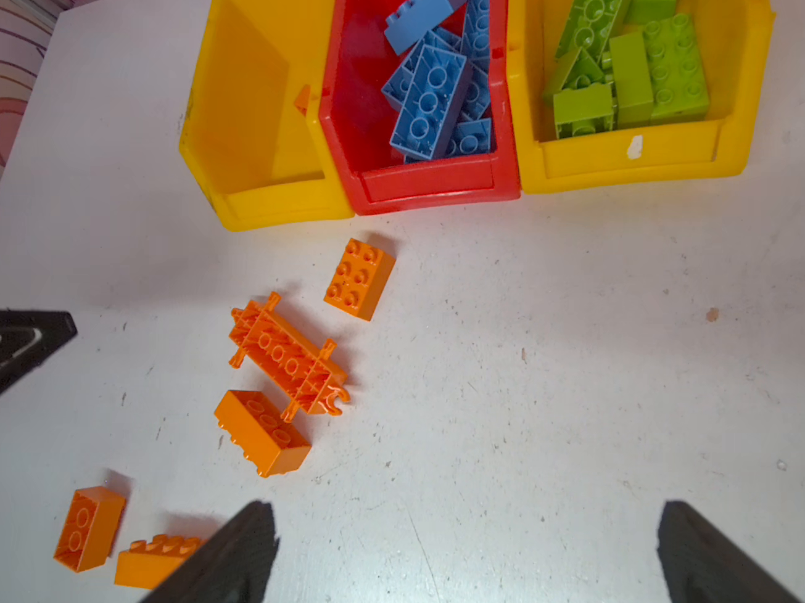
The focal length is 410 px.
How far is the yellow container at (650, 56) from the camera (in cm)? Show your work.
Physical size ≈ 12.1 cm
Edges: (507, 56), (767, 56)
Size in the image = 767 - 507 = 260 px
Depth = focal length · physical size / size in the image = 410 · 12.1 / 260 = 19.1 cm
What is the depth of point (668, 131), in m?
0.221
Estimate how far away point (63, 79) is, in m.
0.543
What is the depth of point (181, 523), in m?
0.320
